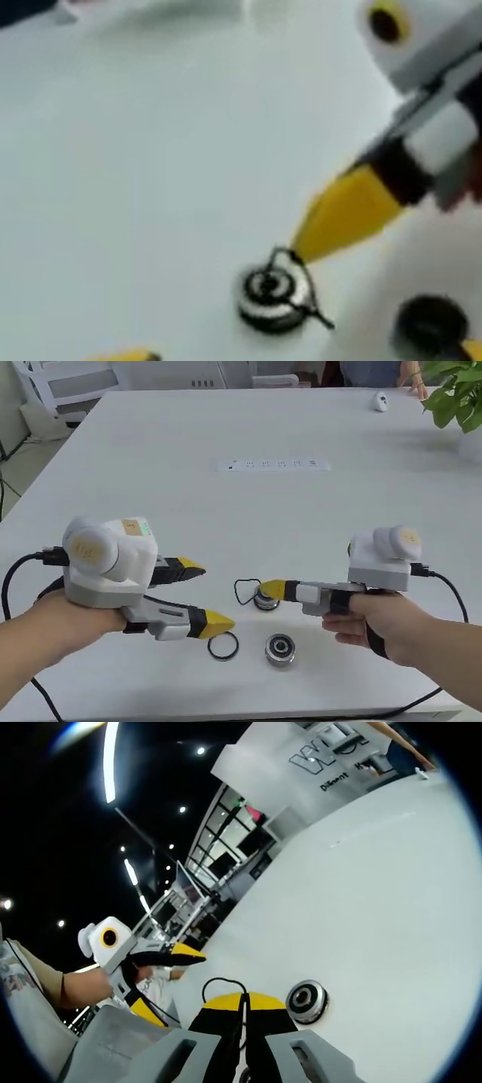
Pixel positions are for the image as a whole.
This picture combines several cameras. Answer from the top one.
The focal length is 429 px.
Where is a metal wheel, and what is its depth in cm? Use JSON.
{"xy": [277, 299], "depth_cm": 22.5}
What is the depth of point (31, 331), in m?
0.214
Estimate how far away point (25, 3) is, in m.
1.015
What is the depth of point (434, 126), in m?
0.177
